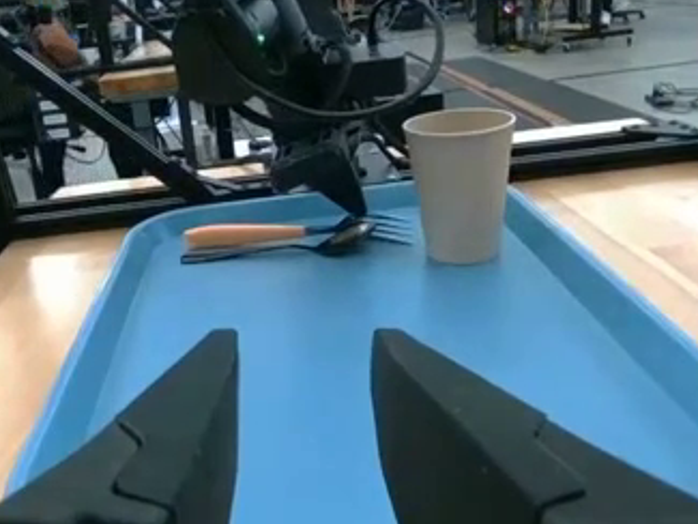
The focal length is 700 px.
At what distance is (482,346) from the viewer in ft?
1.435

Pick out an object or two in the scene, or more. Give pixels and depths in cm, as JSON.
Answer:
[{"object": "dark spoon", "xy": [260, 252], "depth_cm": 59.7}]

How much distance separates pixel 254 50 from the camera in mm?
441

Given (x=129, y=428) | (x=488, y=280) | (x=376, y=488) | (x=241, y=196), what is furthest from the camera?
(x=241, y=196)

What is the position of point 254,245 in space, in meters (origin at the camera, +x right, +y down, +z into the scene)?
(-0.084, -0.014, 0.604)

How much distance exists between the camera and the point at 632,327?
0.420 metres

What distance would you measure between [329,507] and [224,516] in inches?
9.93

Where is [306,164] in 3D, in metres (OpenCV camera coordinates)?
(-0.033, -0.073, 0.514)

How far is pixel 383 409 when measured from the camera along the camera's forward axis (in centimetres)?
10.0

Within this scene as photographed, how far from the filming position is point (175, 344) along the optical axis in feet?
1.516

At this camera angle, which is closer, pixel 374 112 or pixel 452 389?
pixel 452 389

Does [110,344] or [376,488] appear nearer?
[376,488]

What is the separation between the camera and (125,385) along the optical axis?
41.9 cm

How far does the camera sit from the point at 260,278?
1.805 feet

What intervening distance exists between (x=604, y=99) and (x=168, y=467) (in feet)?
11.890

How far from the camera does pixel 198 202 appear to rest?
68.9cm

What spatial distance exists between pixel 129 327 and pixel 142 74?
4.604ft

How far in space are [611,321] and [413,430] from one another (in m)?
0.378
